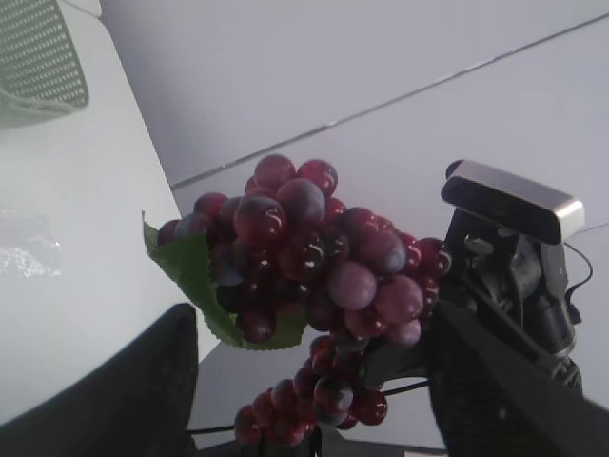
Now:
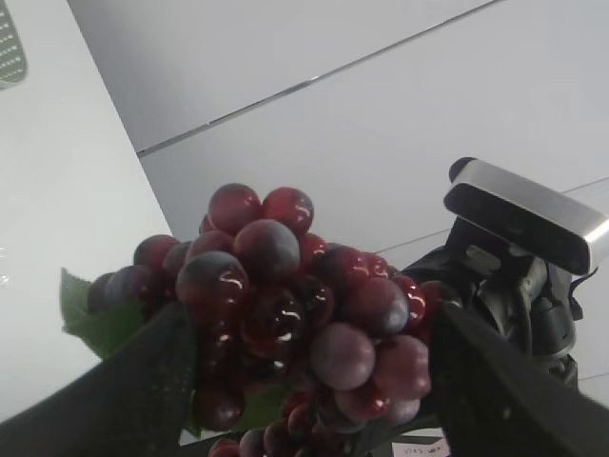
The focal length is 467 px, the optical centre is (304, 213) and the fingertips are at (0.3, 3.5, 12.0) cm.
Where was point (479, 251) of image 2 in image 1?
[475, 241]
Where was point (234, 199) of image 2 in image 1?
[275, 164]
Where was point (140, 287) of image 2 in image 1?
[202, 228]
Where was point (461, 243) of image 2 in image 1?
[460, 234]
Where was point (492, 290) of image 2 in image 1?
[487, 271]
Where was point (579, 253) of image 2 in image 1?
[550, 226]
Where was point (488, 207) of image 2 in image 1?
[477, 195]
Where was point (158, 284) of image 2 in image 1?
[215, 227]
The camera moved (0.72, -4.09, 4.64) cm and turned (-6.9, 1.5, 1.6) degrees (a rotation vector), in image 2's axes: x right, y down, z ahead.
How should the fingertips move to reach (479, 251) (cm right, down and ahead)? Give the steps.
In image 1: (475, 241)
Lens distortion: small
Corrected for the turn = (475, 241) rotated by (6.9, -1.5, -1.6) degrees = (461, 180)
Disparity in y = 180 - 251 = -71 px
Pixels from centre = 180 - 213 = -33 px
Depth = (focal length × move down - pixels from centre × move ahead) / disparity = (467 × (-4.09) - (-33) × 4.64) / (-71) = (-1910.03 - (-153.12)) / (-71) = -1756.91 / (-71) = 24.7 cm
Right of the camera = (x - centre x) × depth / focal length = (479 - 304) × 24.7 / 467 = 9.3 cm
Down from the camera = (y - centre y) × depth / focal length = (251 - 213) × 24.7 / 467 = 2.0 cm
From the fingertips = (right, down, depth) - fingertips = (9.3, 2.0, 24.7) - (0.3, 3.5, 12.0) = (9.0, -1.5, 12.7) cm
Between the fingers? no
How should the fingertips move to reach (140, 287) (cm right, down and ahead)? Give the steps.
In image 1: (202, 228)
Lens distortion: small
Corrected for the turn = (202, 228) rotated by (6.9, -1.5, -1.6) degrees = (188, 175)
Disparity in y = 175 - 287 = -112 px
Pixels from centre = 175 - 213 = -38 px
Depth = (focal length × move down - pixels from centre × move ahead) / disparity = (467 × (-4.09) - (-38) × 4.64) / (-112) = (-1910.03 - (-176.32)) / (-112) = -1733.71 / (-112) = 15.5 cm
Right of the camera = (x - centre x) × depth / focal length = (140 - 304) × 15.5 / 467 = -5.4 cm
Down from the camera = (y - centre y) × depth / focal length = (287 - 213) × 15.5 / 467 = 2.5 cm
From the fingertips = (right, down, depth) - fingertips = (-5.4, 2.5, 15.5) - (0.3, 3.5, 12.0) = (-5.7, -1.0, 3.5) cm
Between the fingers? no
